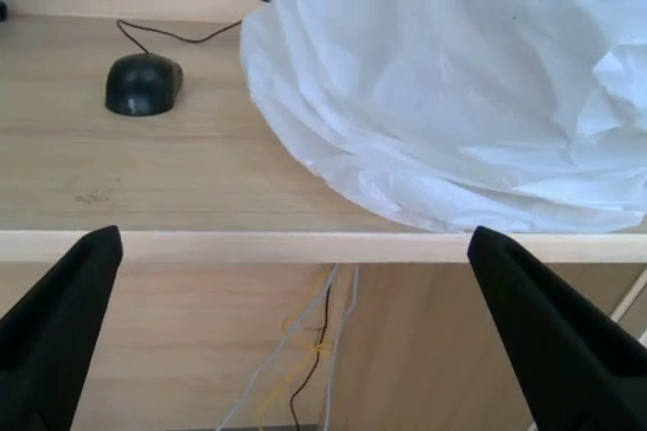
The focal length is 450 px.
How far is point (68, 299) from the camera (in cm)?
9.8
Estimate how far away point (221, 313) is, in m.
0.83
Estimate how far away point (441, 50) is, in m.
0.19
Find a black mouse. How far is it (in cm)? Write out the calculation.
Pixel: (144, 84)
Edges: (106, 84), (181, 84)
Span in the image = 181 - 106 = 75 px
Physical span ≈ 5.4 cm
Depth = focal length · physical span / span in the image = 450 · 5.4 / 75 = 32.4 cm
